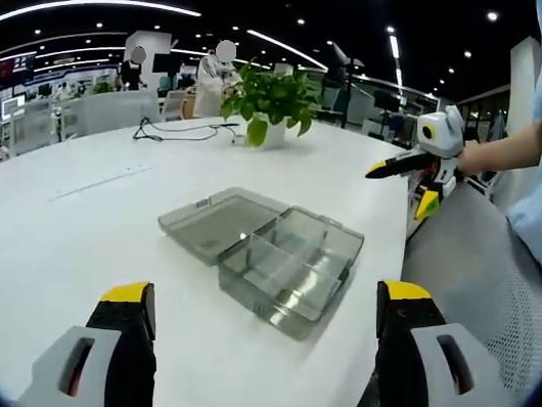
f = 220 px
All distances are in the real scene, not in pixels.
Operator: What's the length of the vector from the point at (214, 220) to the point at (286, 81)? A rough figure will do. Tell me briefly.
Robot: 56 cm or so.
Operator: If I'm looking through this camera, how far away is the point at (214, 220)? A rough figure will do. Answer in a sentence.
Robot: It's 29 cm away.
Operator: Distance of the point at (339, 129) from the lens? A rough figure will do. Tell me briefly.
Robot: 169 cm from the camera.
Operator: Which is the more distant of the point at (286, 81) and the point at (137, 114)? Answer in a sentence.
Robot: I think the point at (137, 114).
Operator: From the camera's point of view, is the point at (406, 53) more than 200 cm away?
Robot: yes
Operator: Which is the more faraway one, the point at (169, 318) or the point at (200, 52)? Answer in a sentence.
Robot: The point at (200, 52) is the more distant one.
